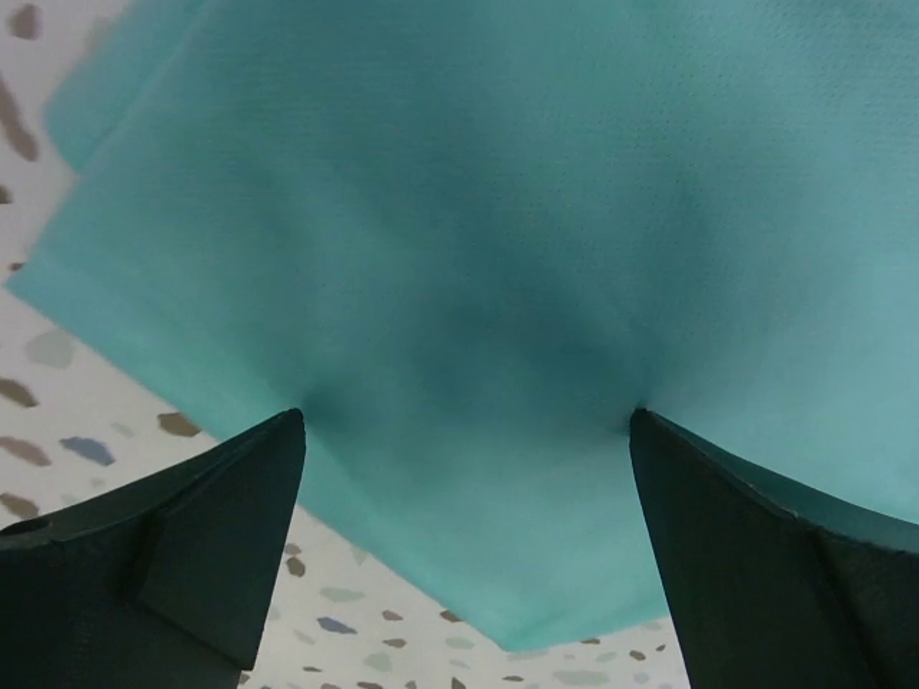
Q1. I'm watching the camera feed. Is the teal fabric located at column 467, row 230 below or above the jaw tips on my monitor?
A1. above

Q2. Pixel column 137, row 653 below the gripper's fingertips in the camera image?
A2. yes

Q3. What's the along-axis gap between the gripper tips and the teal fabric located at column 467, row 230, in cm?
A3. 3.1 centimetres

